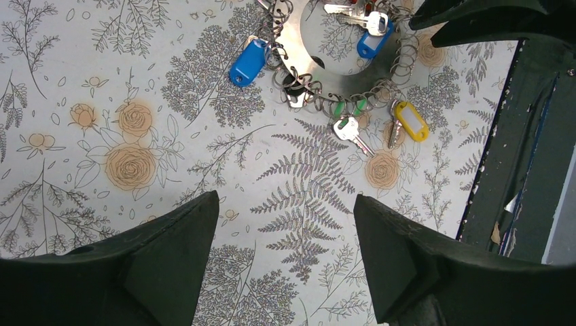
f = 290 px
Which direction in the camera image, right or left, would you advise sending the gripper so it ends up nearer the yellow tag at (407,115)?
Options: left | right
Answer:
right
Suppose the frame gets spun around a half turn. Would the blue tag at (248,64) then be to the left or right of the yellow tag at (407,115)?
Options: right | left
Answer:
right
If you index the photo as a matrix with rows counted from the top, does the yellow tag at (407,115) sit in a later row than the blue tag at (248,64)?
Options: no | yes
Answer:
yes
